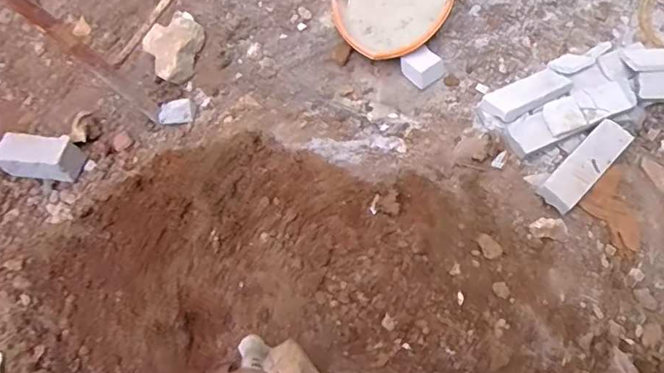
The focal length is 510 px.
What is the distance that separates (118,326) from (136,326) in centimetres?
4.8

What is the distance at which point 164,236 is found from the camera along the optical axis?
5.078 ft

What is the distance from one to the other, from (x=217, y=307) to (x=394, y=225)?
0.537 meters

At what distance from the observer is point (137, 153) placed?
1668 mm

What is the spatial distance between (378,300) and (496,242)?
1.230 feet

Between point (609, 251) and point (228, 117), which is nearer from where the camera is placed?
point (609, 251)

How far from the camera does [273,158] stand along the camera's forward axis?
154.6 centimetres

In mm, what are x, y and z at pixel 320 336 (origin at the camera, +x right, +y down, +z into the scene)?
(-26, 409, 1414)

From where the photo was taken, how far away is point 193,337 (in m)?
1.458

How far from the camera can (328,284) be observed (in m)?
1.427

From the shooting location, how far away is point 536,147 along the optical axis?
1407 millimetres

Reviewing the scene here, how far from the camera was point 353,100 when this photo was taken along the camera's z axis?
5.538 feet

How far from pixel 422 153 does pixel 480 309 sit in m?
0.492

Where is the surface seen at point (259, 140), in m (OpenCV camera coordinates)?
(-0.207, -0.135, 1.553)

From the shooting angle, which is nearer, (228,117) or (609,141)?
(609,141)

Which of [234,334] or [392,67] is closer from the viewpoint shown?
[234,334]

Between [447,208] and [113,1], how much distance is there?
1344 mm

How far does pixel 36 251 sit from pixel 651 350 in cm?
175.3

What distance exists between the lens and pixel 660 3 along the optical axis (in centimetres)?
160.3

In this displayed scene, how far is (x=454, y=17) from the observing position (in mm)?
1712

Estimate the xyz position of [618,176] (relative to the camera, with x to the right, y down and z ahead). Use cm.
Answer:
(82.2, -2.9, 137.9)
